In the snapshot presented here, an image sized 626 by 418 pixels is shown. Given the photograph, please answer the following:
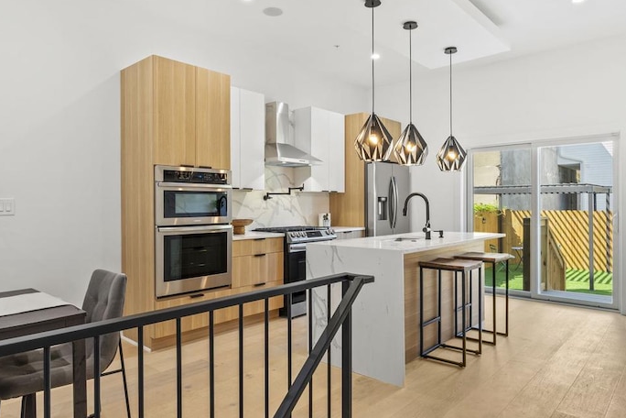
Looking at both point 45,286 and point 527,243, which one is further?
point 527,243

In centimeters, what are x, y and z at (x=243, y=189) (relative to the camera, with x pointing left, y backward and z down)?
(75, -474, -22)

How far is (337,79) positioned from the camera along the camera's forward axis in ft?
20.1

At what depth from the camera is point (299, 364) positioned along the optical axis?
324 cm

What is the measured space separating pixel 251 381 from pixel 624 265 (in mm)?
4065

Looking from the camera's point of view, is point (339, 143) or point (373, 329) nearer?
point (373, 329)

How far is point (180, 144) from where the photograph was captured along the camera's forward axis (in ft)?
12.2

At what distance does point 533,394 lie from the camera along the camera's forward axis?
268cm

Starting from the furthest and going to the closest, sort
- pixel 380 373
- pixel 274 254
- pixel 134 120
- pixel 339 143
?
pixel 339 143 > pixel 274 254 > pixel 134 120 > pixel 380 373

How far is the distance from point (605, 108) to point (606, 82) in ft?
0.92

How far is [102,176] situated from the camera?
3.77m

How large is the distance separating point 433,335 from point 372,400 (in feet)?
3.50

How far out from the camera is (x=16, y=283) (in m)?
3.30

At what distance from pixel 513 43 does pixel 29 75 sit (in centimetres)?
468

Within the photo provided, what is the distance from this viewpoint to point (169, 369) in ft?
10.4

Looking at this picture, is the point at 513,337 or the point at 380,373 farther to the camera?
the point at 513,337

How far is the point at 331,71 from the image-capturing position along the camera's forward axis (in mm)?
5843

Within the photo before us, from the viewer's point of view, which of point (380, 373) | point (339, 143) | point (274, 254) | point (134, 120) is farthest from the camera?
point (339, 143)

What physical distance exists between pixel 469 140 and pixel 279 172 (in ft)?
8.17

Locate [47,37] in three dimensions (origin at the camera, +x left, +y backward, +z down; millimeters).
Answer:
(2093, -3441, -1354)

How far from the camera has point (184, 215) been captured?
3.72 m

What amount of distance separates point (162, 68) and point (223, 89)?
2.11 ft

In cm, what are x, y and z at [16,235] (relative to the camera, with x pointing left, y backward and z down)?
(221, -329, 19)
